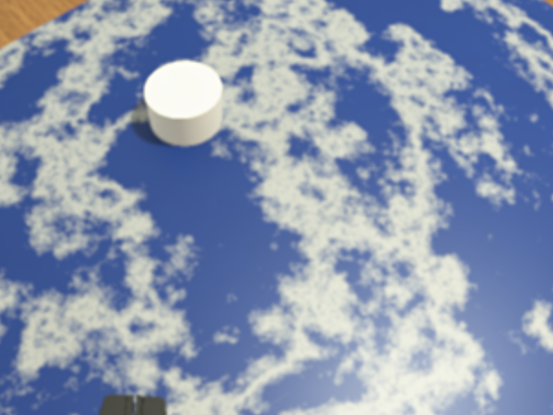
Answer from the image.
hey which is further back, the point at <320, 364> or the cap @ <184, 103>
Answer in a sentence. The cap @ <184, 103> is the farther one.
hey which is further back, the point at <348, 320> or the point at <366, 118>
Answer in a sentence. The point at <366, 118> is the farther one.
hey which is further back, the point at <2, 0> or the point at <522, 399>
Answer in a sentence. The point at <2, 0> is the farther one.
